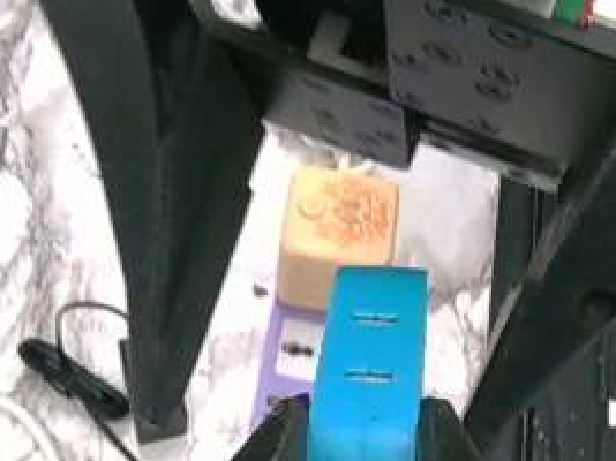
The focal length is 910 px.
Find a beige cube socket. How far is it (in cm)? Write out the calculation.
Location: (340, 224)
Edges: (325, 310), (349, 174)
Apparent span = √((349 − 325)² + (310 − 174)²) = 138 px
Physical span ≈ 7.4 cm
Depth = focal length × physical span / apparent span = 910 × 7.4 / 138 = 48.8 cm
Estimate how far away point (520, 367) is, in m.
0.176
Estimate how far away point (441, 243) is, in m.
0.577
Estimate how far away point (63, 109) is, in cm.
55.6
